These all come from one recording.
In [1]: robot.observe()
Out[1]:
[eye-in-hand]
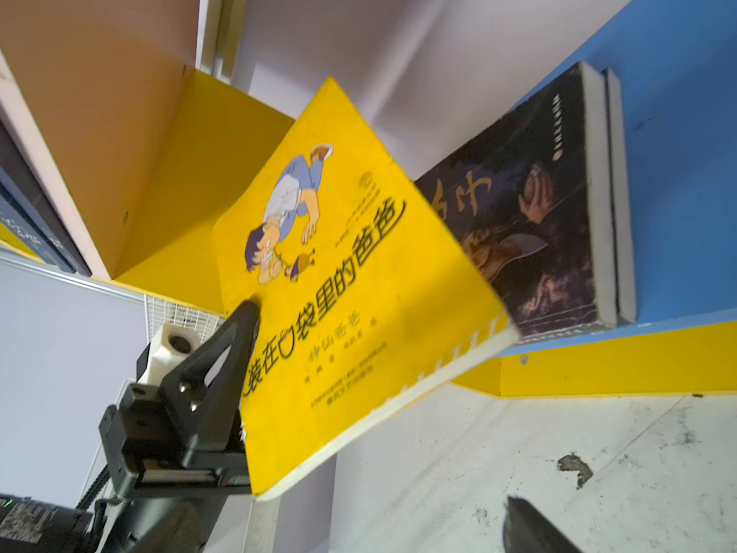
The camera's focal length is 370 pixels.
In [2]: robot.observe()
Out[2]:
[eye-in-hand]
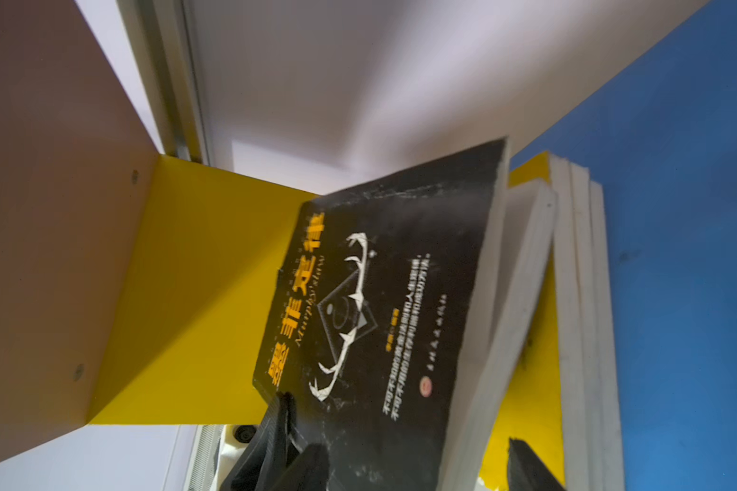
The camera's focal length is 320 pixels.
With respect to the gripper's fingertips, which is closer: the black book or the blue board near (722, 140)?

the black book

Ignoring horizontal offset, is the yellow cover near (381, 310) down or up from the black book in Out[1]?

down

